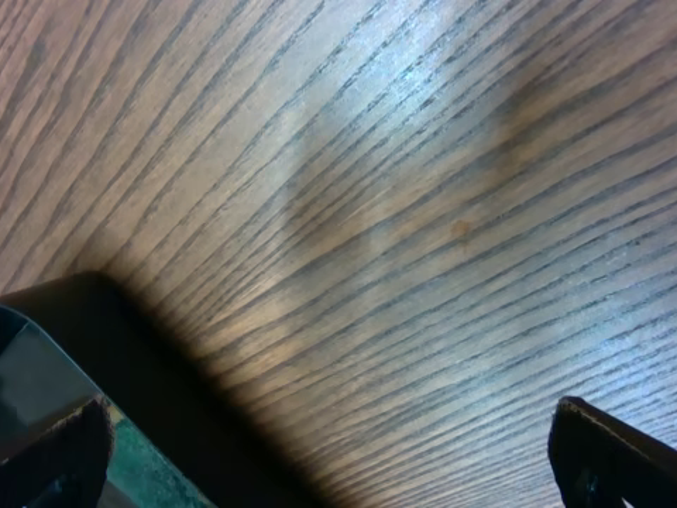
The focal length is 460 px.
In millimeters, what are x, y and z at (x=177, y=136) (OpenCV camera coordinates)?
(-57, -42, 160)

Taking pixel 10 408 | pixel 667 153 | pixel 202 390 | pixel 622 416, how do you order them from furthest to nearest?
pixel 10 408 > pixel 202 390 > pixel 622 416 > pixel 667 153

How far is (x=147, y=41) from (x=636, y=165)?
0.510ft

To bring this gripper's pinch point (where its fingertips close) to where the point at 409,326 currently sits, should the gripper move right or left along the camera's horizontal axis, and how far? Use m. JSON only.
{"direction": "right", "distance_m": 0.028}

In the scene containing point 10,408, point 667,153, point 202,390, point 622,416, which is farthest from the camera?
point 10,408

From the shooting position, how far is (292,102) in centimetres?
14.5

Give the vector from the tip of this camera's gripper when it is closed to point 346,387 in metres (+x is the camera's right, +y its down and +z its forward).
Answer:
(0.005, 0.018, 0.087)

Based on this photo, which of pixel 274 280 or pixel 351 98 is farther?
pixel 274 280

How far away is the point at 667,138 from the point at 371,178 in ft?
0.270

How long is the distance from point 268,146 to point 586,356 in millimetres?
127

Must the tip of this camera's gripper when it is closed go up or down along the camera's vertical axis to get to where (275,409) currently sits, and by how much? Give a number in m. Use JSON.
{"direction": "down", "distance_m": 0.032}

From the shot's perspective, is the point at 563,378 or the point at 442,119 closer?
the point at 442,119

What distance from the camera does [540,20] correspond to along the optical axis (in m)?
0.121

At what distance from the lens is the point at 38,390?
225mm

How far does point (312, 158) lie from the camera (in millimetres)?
151

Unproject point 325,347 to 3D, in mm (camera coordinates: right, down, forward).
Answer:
(-5, 36, 177)

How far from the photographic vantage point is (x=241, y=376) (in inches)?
7.60

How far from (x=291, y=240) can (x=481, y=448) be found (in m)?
0.108

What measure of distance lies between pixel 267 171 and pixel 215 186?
2.2 cm

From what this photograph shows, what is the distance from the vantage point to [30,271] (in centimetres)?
20.2

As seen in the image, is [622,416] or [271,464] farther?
[271,464]

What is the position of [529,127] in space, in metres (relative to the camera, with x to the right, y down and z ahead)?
(0.055, -0.036, 0.131)

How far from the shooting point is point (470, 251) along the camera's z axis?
0.149 meters

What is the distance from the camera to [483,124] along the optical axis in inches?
5.29

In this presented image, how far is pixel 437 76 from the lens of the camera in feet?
0.435

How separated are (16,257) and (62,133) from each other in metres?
0.069

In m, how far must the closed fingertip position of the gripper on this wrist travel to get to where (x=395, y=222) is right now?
0.075
